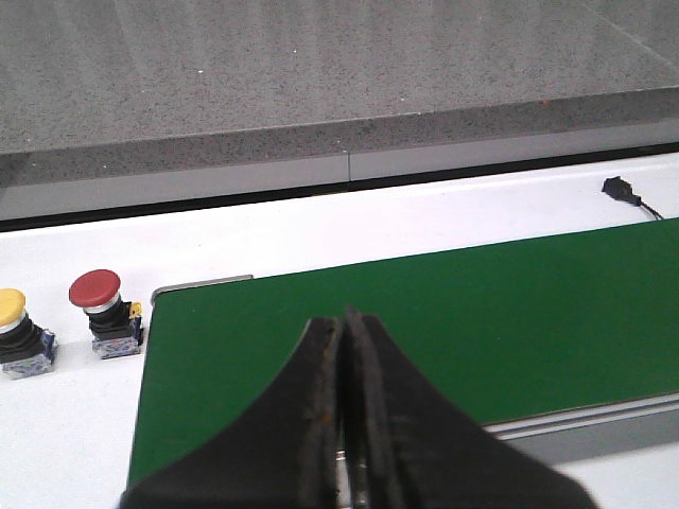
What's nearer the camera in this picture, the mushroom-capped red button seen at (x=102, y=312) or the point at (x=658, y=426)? The point at (x=658, y=426)
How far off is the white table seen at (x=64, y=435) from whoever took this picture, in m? ~0.396 m
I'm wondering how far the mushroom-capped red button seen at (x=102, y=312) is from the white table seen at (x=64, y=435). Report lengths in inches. ~3.7 in
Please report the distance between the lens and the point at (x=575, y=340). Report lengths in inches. ~14.1 in
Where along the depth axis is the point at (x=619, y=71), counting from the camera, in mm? ~591 mm
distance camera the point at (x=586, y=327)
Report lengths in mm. ~365 mm
